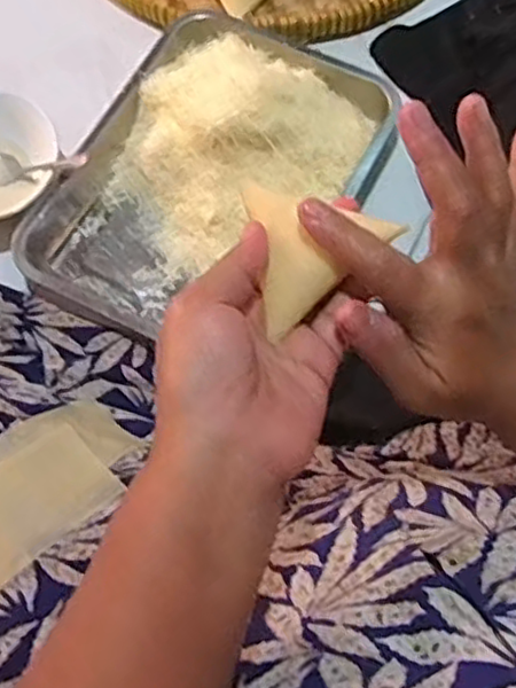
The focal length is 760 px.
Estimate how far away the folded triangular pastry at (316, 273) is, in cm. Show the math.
Opposite edges: (263, 227), (405, 227)
Actual size ≈ 6.6 cm
Size in the image = 405 − 263 = 142 px
Distance = focal length × actual size ÷ size in the image = 760 × 6.6 ÷ 142 = 35.3 cm
